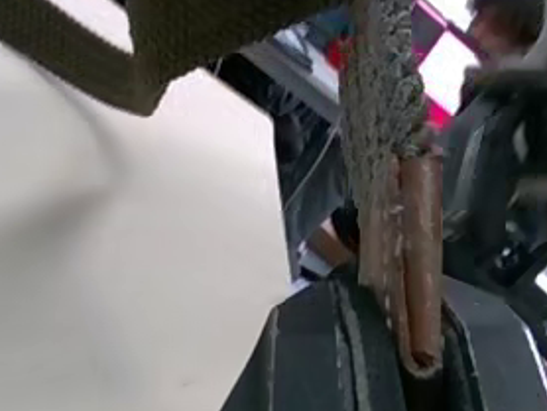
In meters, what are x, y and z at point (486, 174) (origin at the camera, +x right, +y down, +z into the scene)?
(0.057, -0.008, 0.202)

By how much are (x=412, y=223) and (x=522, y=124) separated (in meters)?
0.157

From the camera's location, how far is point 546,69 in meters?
0.215

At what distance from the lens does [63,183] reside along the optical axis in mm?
271

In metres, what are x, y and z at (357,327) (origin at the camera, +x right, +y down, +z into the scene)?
(0.008, 0.011, 0.072)

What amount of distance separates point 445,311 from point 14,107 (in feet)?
0.804

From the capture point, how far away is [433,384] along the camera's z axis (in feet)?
0.224

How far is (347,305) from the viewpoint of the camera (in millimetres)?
75

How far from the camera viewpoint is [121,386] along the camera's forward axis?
0.664 ft

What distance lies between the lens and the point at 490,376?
0.065 meters

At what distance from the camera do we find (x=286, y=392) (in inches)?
2.56

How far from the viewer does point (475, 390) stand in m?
0.065

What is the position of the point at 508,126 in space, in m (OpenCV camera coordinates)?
(0.066, -0.022, 0.215)

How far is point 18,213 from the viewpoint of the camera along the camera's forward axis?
240mm

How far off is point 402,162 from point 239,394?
0.029 meters
